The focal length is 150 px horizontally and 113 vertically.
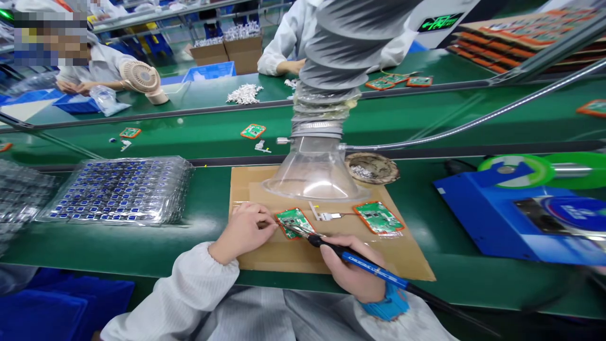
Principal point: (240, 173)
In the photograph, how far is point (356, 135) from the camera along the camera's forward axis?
0.924 metres

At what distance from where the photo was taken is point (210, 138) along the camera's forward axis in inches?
40.69

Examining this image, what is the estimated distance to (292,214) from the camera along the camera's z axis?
338 millimetres

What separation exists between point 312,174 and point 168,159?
371mm

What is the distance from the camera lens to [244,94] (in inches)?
24.52

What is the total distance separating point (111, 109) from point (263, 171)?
2.784 feet

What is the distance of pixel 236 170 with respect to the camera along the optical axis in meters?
0.428

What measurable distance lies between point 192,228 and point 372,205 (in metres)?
0.424

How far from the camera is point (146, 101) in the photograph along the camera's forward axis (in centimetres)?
80.8

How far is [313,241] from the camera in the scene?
25.9 centimetres

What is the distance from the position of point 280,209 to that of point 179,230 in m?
0.264

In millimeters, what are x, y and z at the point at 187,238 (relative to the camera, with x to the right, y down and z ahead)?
(-128, 208, 363)

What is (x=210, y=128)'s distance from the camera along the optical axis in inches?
38.00

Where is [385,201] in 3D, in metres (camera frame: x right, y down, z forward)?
(0.325, 0.083, 0.336)

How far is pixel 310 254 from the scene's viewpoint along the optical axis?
299mm

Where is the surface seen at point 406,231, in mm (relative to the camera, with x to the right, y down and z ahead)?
(332, 154, 300)

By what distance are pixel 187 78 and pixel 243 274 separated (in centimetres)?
175.9

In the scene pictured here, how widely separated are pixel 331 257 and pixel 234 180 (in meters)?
0.279
